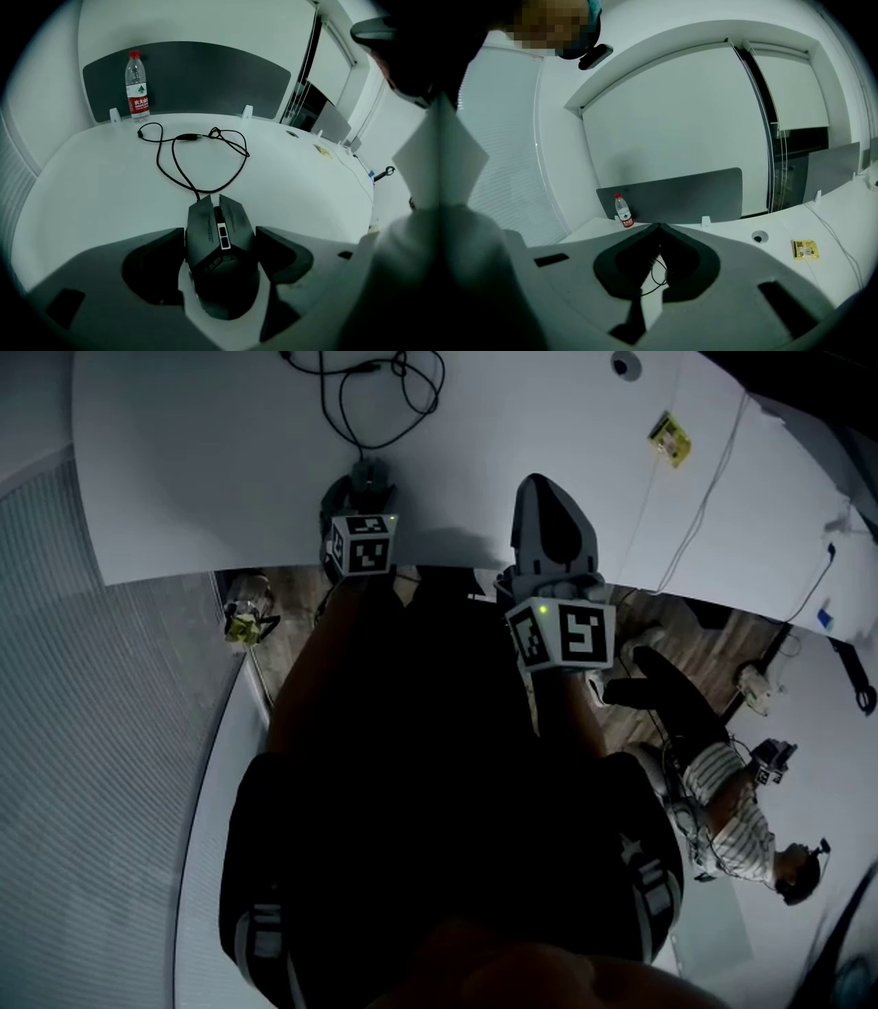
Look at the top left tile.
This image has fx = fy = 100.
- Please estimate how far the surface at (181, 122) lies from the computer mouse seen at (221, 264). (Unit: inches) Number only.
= 13.6
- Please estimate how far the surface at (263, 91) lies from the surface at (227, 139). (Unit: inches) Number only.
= 12.0
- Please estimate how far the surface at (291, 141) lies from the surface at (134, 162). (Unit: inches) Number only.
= 18.9
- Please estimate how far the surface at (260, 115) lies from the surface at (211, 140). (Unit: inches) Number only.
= 13.1
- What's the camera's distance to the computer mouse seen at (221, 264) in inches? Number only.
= 2.9
